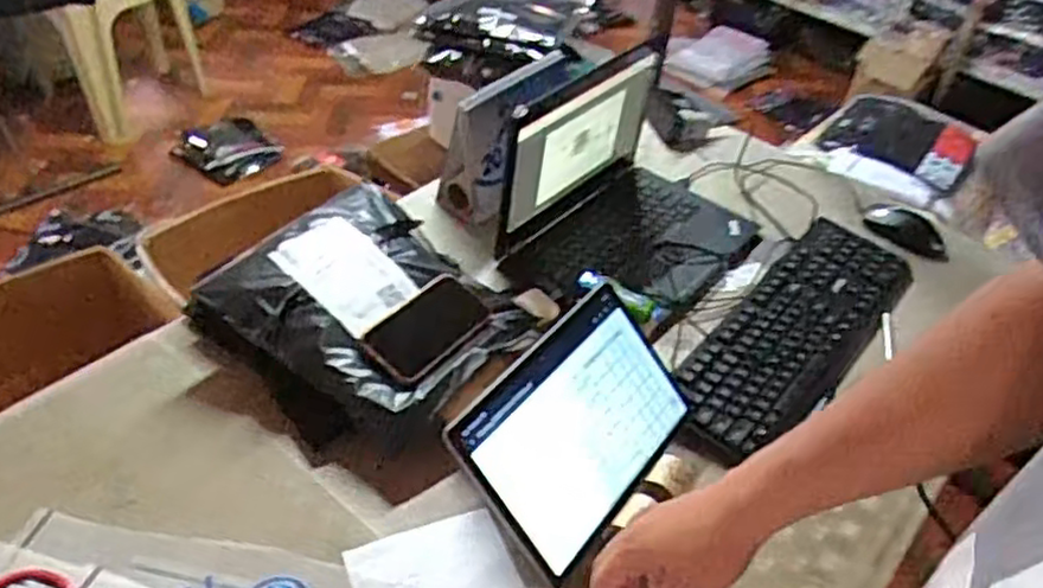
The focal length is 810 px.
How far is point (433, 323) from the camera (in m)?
0.852
